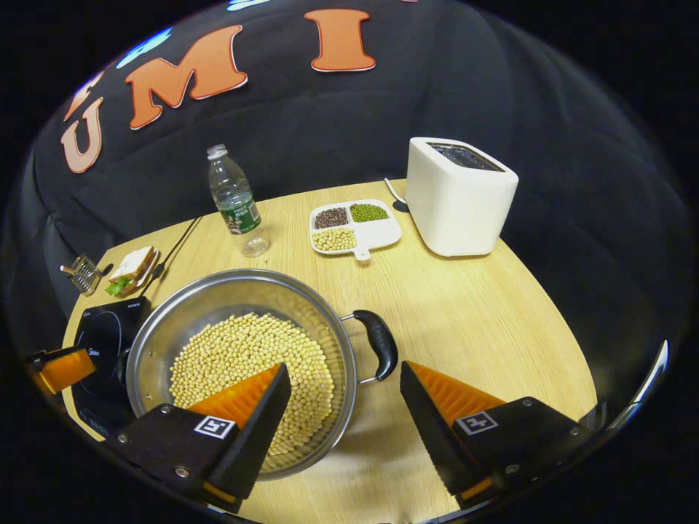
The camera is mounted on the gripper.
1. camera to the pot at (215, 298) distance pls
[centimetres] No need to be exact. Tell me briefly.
The estimated depth of the pot at (215, 298) from the camera is 26 cm.
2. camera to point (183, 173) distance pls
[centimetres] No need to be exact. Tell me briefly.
The estimated depth of point (183, 173) from the camera is 48 cm.
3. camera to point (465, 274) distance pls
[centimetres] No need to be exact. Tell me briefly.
The estimated depth of point (465, 274) from the camera is 30 cm.
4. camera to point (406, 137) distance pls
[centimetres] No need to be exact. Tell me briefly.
The estimated depth of point (406, 137) from the camera is 53 cm.
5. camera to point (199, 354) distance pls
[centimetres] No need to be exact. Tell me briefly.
The estimated depth of point (199, 354) from the camera is 23 cm.
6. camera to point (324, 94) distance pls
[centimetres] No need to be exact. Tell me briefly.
The estimated depth of point (324, 94) from the camera is 42 cm.
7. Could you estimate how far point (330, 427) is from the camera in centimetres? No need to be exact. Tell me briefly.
Looking through the camera, point (330, 427) is about 15 cm away.
